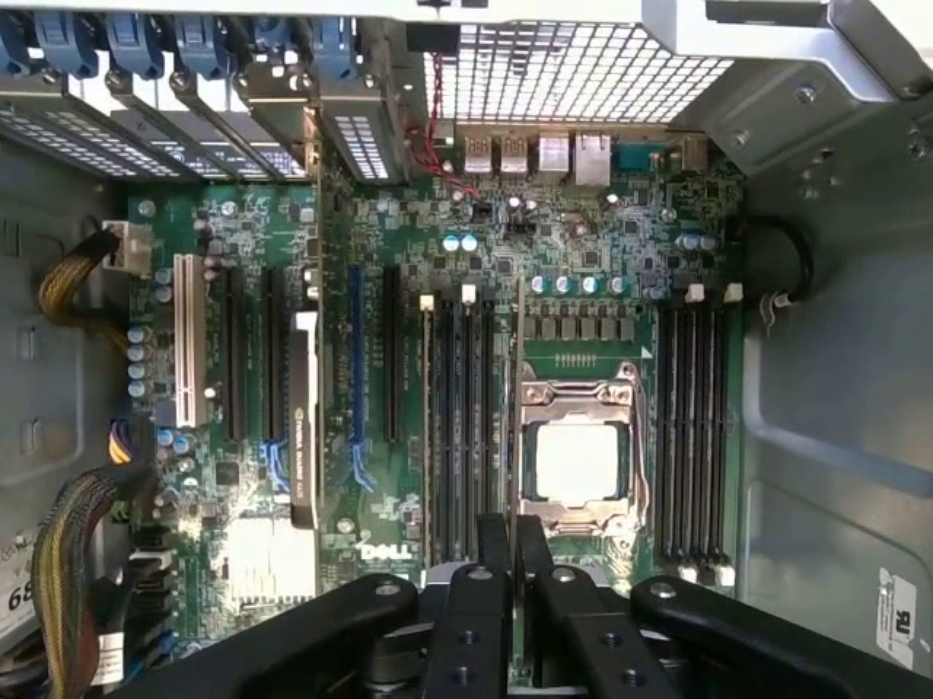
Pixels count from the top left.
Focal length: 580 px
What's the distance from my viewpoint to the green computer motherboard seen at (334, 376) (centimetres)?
24.7
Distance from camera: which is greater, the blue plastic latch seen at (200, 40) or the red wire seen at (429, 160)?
red wire
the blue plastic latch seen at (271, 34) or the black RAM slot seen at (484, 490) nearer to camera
blue plastic latch
